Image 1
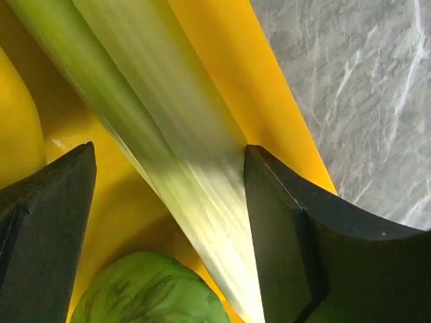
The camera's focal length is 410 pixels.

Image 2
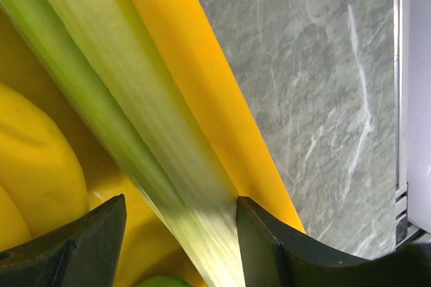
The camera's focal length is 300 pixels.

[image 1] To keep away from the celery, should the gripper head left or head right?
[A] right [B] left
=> A
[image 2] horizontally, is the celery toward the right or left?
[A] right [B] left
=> B
